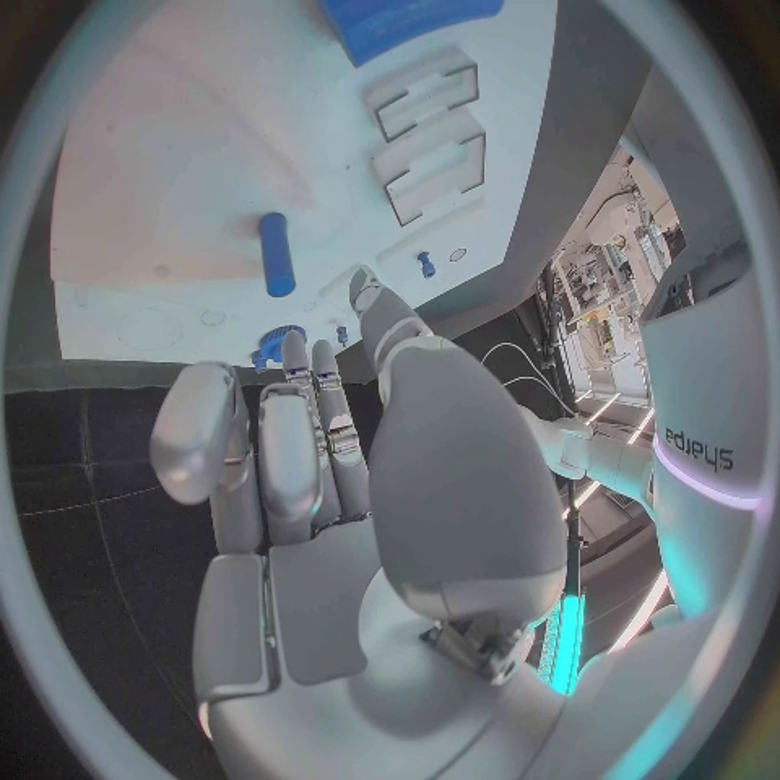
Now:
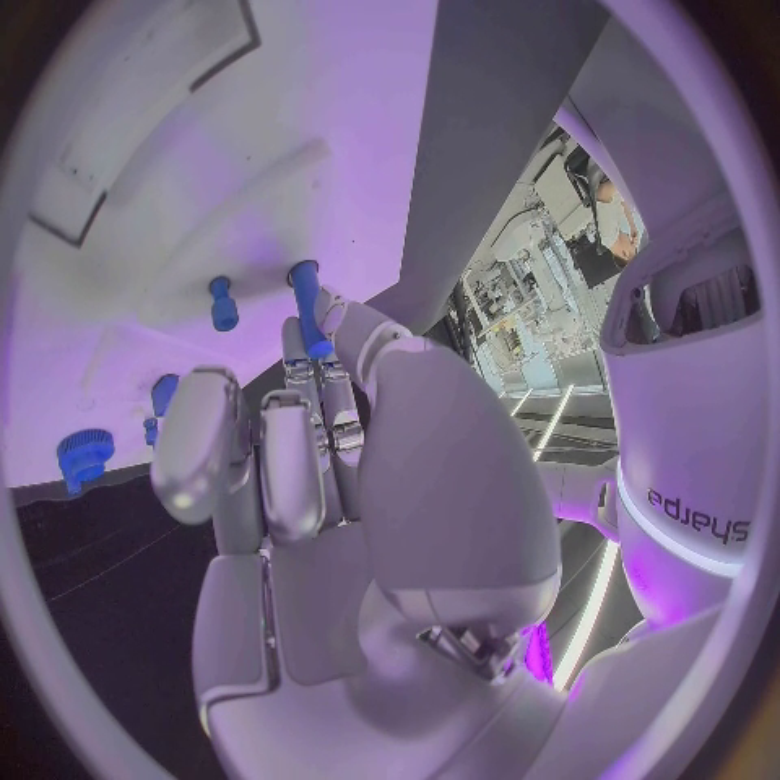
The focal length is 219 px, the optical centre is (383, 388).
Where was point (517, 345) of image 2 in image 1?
[608, 340]
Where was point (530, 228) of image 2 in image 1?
[626, 212]
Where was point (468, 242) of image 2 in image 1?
[554, 237]
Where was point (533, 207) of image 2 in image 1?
[629, 190]
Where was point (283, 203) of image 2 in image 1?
[461, 222]
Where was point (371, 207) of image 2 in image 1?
[496, 222]
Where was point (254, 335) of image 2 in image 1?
[419, 285]
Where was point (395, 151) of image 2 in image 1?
[512, 198]
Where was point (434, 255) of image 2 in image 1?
[529, 246]
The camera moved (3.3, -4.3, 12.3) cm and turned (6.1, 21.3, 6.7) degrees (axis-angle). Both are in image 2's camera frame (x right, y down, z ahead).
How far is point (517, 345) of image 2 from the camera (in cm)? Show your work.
Same point in image 1: (608, 340)
Lens distortion: too large to triangulate
Depth by eye ~ 296.4 cm
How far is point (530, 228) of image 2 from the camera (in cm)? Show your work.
Same point in image 1: (626, 212)
Lens distortion: too large to triangulate
Depth by eye ~ 184.4 cm
